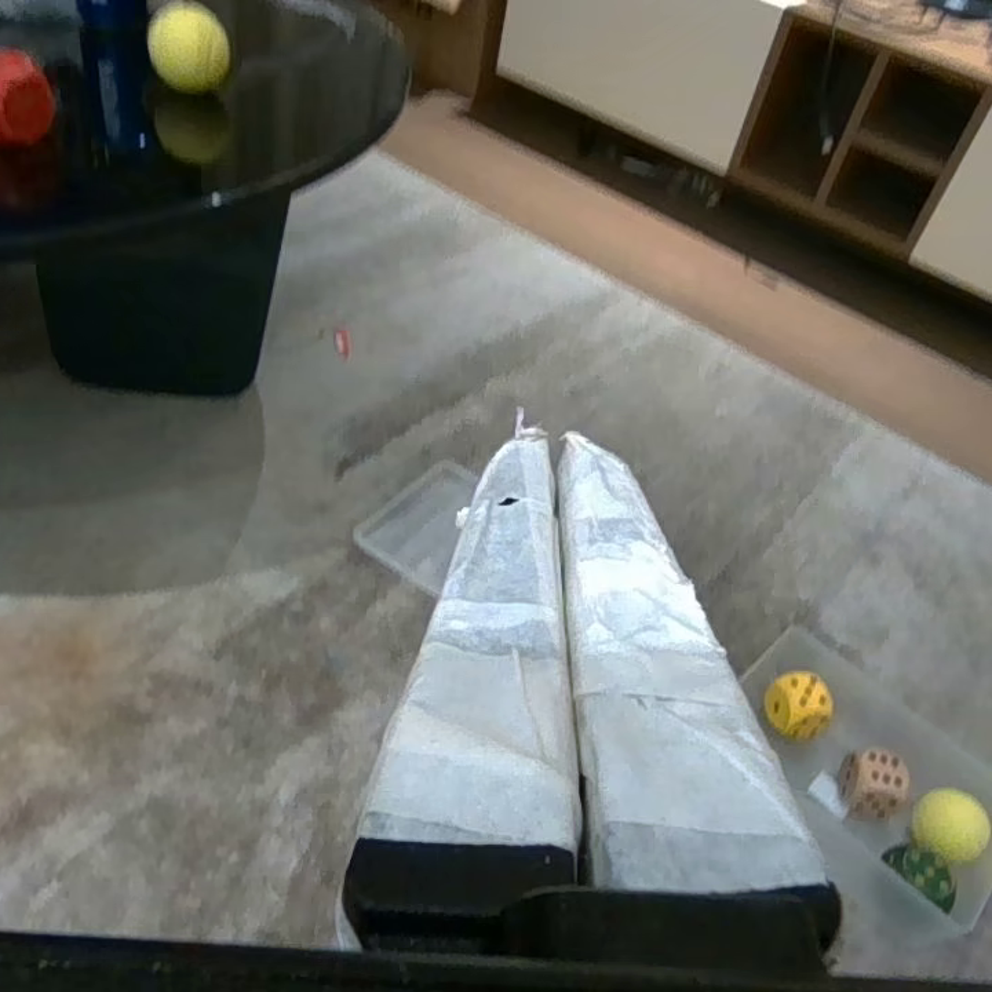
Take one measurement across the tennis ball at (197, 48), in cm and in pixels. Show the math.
True size ~ 6.5 cm
Opposite edges: (149, 48), (229, 48)
Size in the image = 229 - 149 = 80 px
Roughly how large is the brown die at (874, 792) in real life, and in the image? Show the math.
True size ~ 6.7 cm
Opposite edges: (874, 748), (874, 819)
Size in the image = 819 - 748 = 71 px
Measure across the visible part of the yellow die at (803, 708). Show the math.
True size ~ 6.8 cm
Opposite edges: (774, 680), (824, 729)
Size in the image = sqrt((824 - 774)**2 + (729 - 680)**2) = 70 px
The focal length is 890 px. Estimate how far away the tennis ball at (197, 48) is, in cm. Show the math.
Distance = focal length * true size / size in the image = 890 * 6.5 / 80 = 72.3 cm
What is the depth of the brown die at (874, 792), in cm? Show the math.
Distance = focal length * true size / size in the image = 890 * 6.7 / 71 = 84.0 cm
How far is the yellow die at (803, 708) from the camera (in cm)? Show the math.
Distance = focal length * true size / size in the image = 890 * 6.8 / 70 = 86.5 cm
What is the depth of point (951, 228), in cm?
151.6
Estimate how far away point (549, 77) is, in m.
1.91
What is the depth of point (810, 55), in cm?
162.7
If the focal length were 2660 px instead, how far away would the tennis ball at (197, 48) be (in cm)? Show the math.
Distance = focal length * true size / size in the image = 2660 * 6.5 / 80 = 216.1 cm
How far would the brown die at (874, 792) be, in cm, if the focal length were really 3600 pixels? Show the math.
Distance = focal length * true size / size in the image = 3600 * 6.7 / 71 = 339.7 cm
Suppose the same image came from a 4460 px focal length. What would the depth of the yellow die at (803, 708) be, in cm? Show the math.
Distance = focal length * true size / size in the image = 4460 * 6.8 / 70 = 433.3 cm
